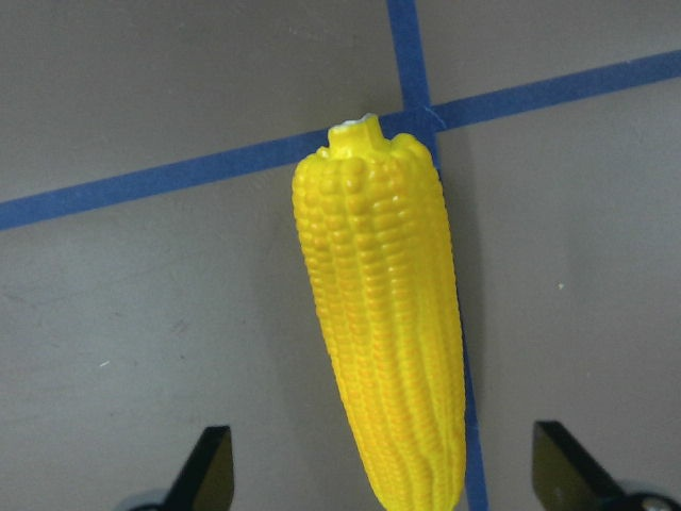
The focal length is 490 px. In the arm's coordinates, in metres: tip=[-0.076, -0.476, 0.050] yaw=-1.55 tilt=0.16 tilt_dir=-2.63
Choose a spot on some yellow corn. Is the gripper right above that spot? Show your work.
Yellow corn: at (369, 213)
Spot straight below the gripper: (374, 413)
Offset right in the image ≈ -0.003 m
Offset up in the image ≈ 0.072 m
Image right, in the arm's axes = (cos(yaw), sin(yaw)) = (cos(-1.55), sin(-1.55)) = (0.021, -1.000)
Image up, in the arm's axes = (-sin(yaw), cos(yaw)) = (1.000, 0.021)
Move = offset right * image right + offset up * image up = -0.003 * (0.021, -1.000) + 0.072 * (1.000, 0.021) = (0.072, 0.005) m
New position = tip + move = (-0.076, -0.476) + (0.072, 0.005) = (-0.004, -0.471) m
Distance to move = sqrt(0.072^2 + 0.005^2) = 0.072 m
Lined up (within 0.02 m)? 0.072 >= 0.02, so no
